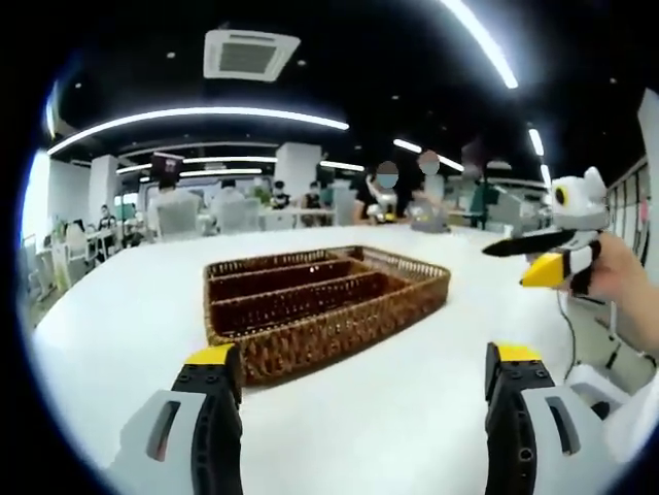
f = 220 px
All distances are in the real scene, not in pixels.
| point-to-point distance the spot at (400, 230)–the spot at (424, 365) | 3.5 ft. |
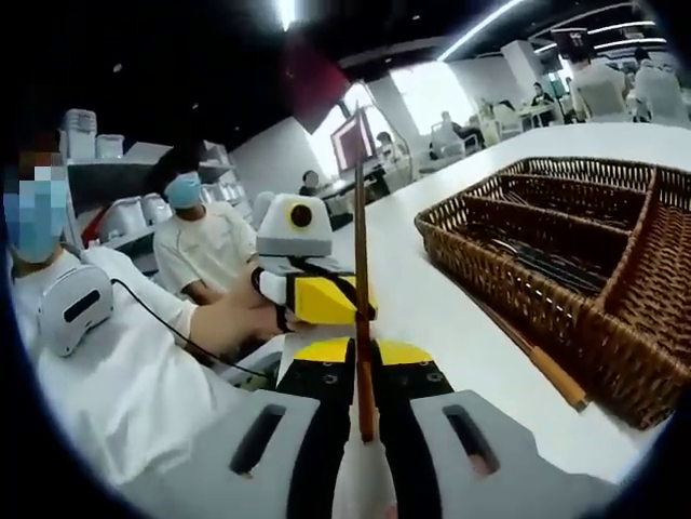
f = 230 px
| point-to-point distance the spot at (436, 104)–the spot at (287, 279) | 15.5 ft. |
